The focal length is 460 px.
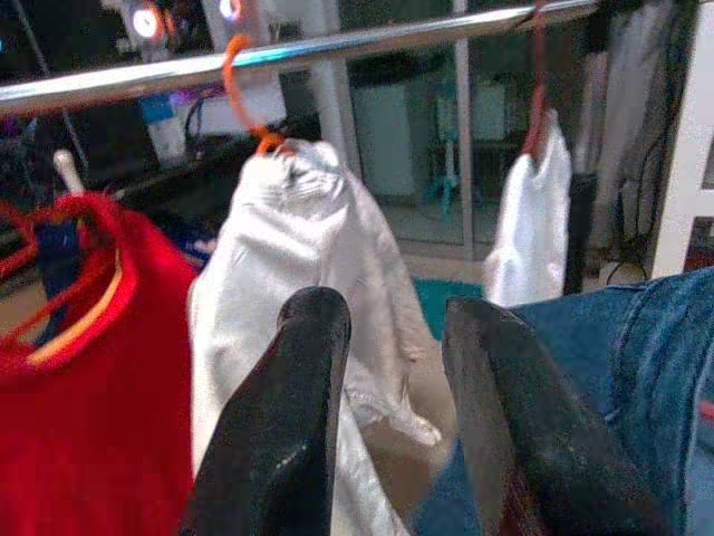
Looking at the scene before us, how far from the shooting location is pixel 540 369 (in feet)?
0.224

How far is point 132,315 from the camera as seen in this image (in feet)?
1.306

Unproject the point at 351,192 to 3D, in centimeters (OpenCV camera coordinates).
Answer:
(-1.1, -7.9, 48.1)

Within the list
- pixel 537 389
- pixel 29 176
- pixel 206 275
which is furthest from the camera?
pixel 29 176

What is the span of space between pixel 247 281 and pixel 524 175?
0.945ft

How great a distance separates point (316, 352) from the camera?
0.240 feet

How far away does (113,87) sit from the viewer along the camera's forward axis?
312mm

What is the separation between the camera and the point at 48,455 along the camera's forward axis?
0.349m

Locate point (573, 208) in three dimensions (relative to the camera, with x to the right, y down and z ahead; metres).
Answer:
(0.256, -0.072, 0.552)

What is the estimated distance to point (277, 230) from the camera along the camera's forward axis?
1.188 feet

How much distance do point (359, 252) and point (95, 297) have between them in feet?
0.879

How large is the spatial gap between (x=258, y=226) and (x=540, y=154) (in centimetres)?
32.2

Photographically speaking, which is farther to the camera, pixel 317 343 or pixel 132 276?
pixel 132 276

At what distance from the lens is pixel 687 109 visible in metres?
0.893

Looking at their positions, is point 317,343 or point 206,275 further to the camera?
point 206,275

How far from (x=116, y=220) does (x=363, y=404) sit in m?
0.306

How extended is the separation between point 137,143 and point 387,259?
26.89 inches

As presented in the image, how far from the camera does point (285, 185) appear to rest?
0.372 metres

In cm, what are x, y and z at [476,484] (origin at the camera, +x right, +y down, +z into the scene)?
(1.9, 3.6, 7.7)

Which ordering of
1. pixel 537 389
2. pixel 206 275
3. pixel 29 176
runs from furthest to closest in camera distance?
pixel 29 176
pixel 206 275
pixel 537 389

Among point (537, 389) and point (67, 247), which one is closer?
point (537, 389)

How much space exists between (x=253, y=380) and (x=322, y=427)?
1.4 centimetres

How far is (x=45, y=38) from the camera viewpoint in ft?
2.657
